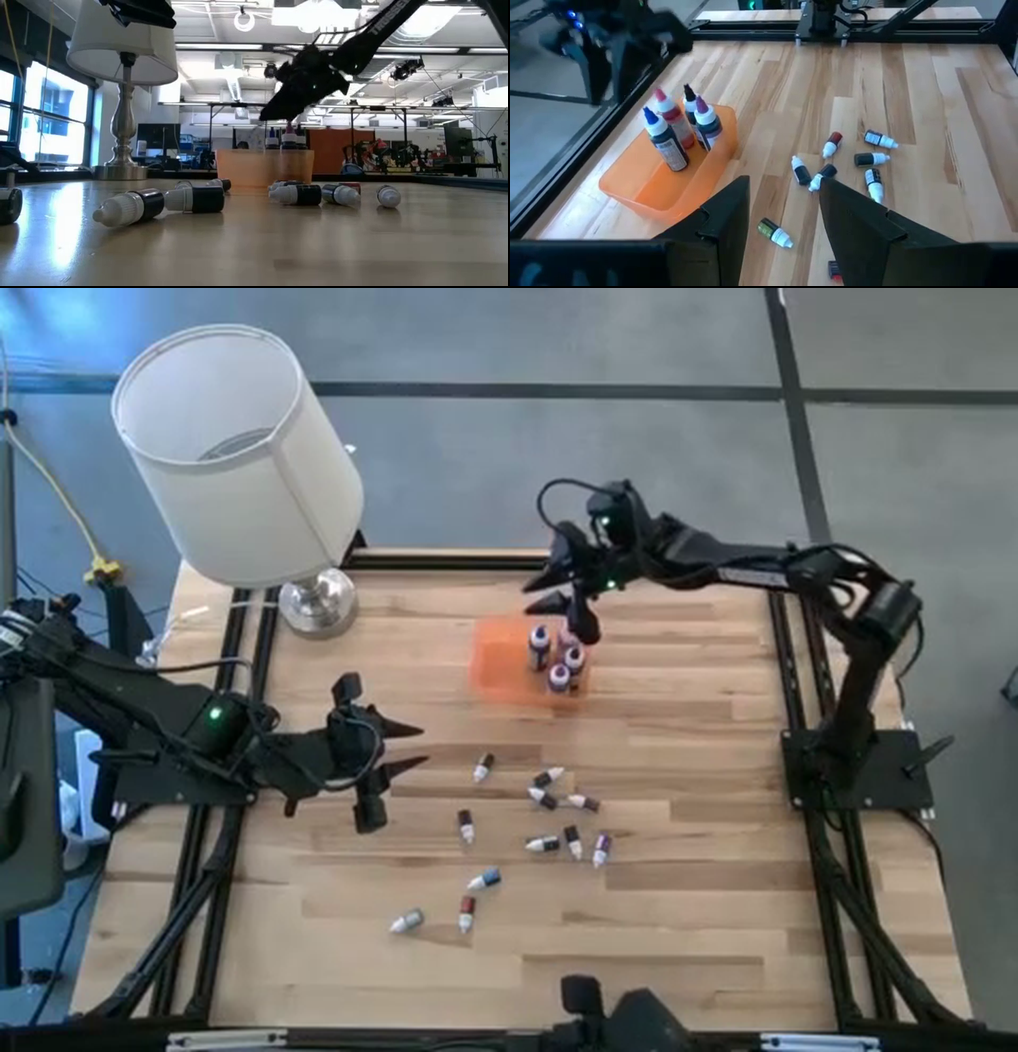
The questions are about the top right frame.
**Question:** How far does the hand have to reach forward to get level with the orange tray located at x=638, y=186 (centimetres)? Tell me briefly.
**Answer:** It's 25.1 centimetres.

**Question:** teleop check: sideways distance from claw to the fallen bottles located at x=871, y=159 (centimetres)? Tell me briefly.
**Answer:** Close to 14.1 centimetres right.

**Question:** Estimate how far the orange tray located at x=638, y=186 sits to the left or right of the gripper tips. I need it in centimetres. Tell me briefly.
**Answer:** Maybe 20.8 centimetres left.

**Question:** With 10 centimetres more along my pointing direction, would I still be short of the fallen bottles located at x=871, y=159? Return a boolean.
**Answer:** true

